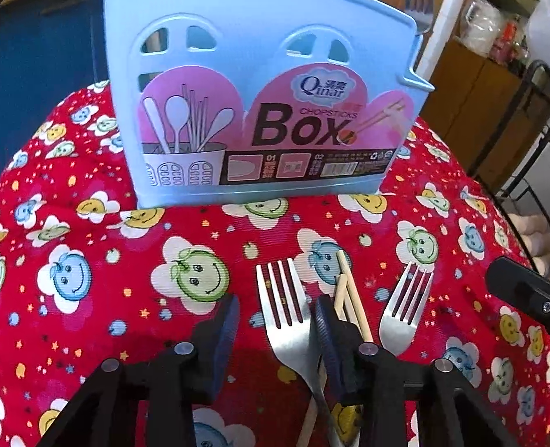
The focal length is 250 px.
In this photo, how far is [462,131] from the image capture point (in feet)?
2.418

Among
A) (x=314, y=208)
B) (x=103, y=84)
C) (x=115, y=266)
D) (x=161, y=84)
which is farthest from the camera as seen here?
(x=103, y=84)

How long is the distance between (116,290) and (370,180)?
0.597 feet

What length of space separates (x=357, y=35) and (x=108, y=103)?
293mm

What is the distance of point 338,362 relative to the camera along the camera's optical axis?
73mm

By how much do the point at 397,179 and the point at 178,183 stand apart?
19.7 cm

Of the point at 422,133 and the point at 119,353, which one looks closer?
the point at 119,353

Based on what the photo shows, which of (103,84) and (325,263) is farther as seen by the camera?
(103,84)

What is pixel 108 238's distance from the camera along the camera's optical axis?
118 mm

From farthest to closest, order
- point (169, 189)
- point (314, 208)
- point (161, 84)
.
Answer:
point (314, 208) > point (169, 189) > point (161, 84)

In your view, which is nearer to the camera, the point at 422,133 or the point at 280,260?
the point at 280,260

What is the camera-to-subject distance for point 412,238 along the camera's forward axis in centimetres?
16.0

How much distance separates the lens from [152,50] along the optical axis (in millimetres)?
78

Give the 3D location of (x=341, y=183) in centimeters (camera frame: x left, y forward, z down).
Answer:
(-4.6, 17.2, -2.8)

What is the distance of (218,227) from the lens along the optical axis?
0.134 metres

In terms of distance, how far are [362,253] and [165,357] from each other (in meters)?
0.123

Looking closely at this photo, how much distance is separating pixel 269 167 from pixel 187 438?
130 millimetres

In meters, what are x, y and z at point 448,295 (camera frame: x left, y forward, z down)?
(-0.118, 0.139, 0.048)

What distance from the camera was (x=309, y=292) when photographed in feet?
0.417

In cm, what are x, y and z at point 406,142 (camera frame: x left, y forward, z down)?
(-16.8, 28.3, -10.5)

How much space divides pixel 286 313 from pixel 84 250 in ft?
0.377

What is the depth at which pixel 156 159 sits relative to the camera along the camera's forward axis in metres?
0.119

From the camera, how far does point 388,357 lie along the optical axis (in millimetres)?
70
